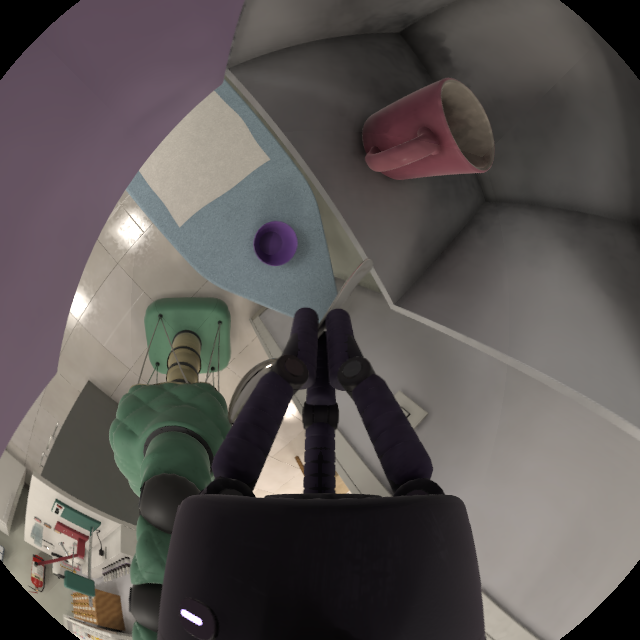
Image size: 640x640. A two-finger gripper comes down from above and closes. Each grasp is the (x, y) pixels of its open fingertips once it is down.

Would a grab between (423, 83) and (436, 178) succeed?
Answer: Yes

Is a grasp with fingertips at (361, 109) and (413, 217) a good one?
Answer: No

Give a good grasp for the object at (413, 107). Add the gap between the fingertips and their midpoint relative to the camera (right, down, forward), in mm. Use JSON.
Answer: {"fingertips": [[418, 81], [439, 180]], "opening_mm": 90, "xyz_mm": [85, -148, 130]}

